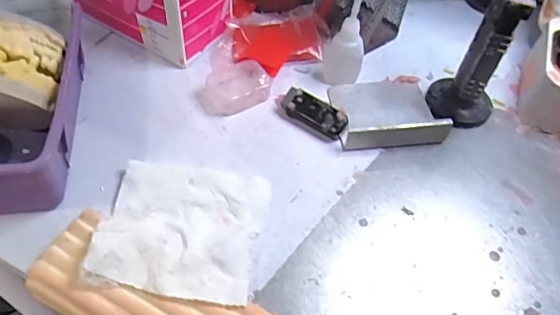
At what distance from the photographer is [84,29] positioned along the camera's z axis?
467 millimetres

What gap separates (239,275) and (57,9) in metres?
0.28

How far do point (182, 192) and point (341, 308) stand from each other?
0.15m

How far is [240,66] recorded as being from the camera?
42.4 centimetres

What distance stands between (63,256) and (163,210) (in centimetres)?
7.3

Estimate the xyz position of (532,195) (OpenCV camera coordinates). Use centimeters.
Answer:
(20.9, 3.2, 37.0)

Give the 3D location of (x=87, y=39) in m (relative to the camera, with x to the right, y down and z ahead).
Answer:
(-0.196, -0.121, 0.457)

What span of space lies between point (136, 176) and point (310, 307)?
164mm

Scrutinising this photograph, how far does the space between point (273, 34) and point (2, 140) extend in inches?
10.47

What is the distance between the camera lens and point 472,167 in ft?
1.26

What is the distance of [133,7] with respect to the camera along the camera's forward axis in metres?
0.41

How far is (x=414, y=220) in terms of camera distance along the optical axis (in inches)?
13.60

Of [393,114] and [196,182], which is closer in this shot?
[196,182]

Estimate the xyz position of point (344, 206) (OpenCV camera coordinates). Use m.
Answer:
(0.050, 0.039, 0.352)

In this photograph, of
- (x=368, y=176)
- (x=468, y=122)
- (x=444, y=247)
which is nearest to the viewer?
(x=444, y=247)

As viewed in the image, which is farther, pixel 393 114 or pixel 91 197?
pixel 393 114

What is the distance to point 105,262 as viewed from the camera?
0.29m

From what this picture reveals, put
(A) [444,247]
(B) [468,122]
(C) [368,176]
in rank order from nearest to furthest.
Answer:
1. (A) [444,247]
2. (C) [368,176]
3. (B) [468,122]

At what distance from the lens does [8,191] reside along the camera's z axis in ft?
1.00

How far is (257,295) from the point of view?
30.2cm

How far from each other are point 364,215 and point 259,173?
3.53 inches

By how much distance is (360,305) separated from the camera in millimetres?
302

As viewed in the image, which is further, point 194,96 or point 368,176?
point 194,96
